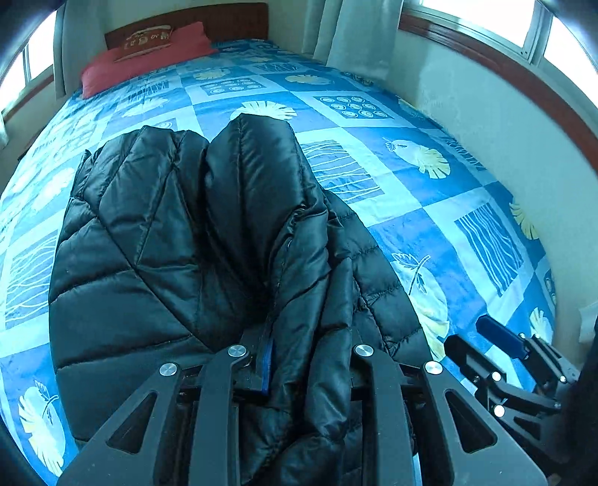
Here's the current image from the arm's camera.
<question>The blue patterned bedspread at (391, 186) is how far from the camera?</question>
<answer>312 mm</answer>
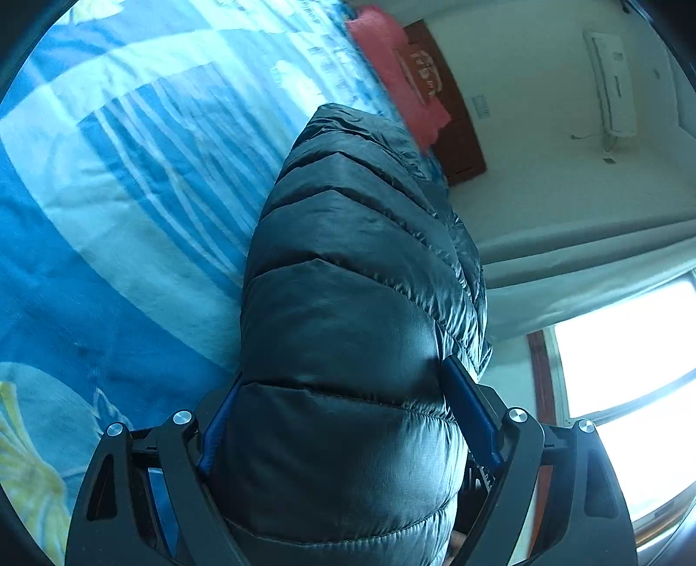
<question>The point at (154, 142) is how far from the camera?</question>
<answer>100 mm</answer>
